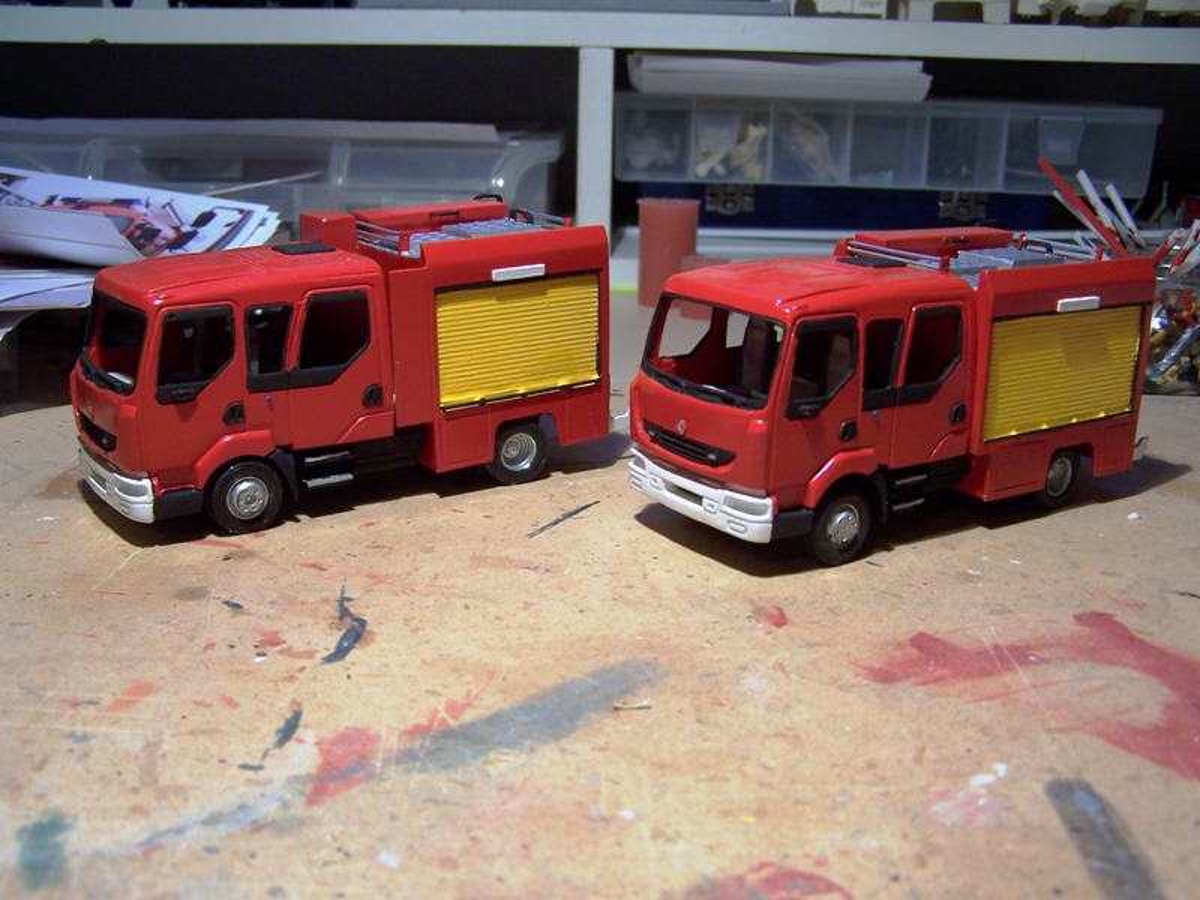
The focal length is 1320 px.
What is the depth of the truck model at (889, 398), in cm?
34.4
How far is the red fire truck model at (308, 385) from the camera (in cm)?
35.5
